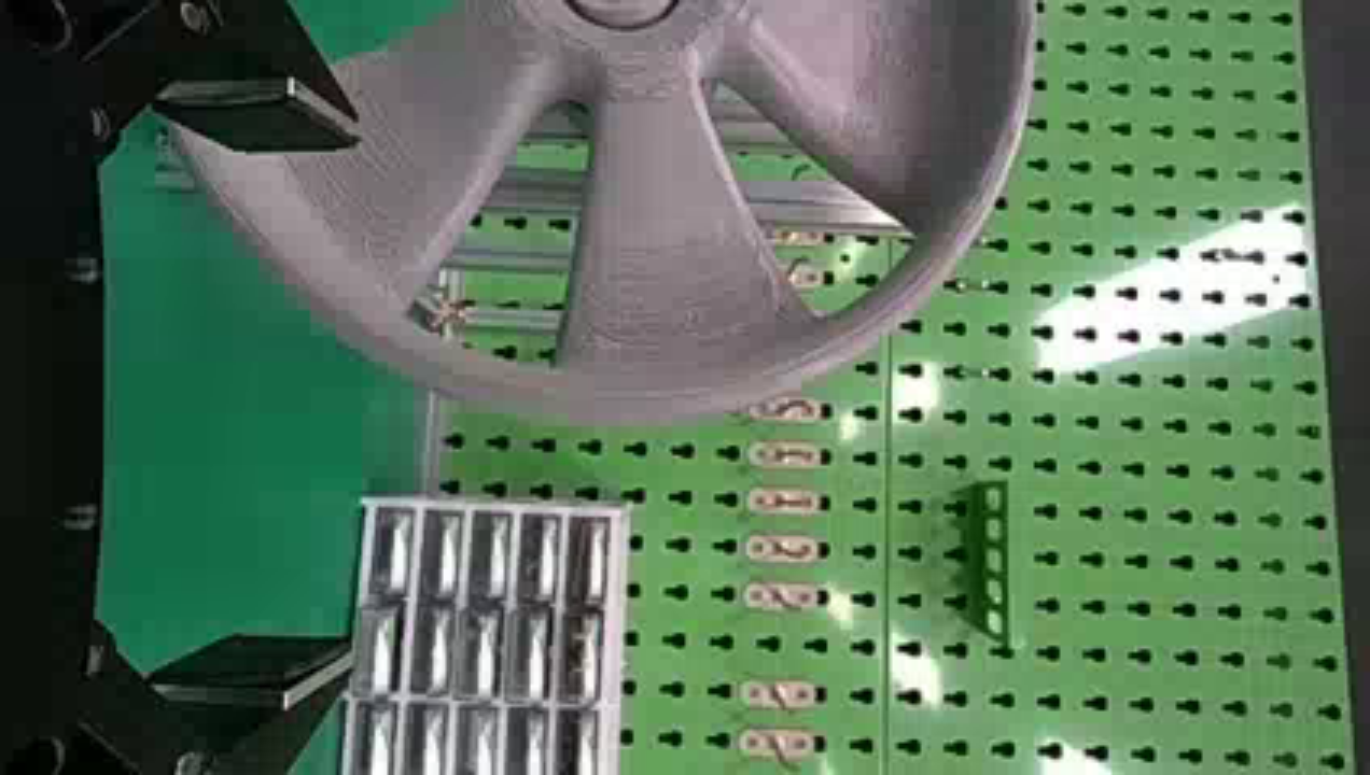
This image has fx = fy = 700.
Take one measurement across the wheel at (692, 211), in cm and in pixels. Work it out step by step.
Real span ≈ 23.0 cm
Edges: (227, 211), (990, 211)
Apparent span = 990 − 227 = 763 px
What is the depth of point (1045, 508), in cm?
76.2
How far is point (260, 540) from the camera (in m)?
0.467
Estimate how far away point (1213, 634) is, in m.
0.743
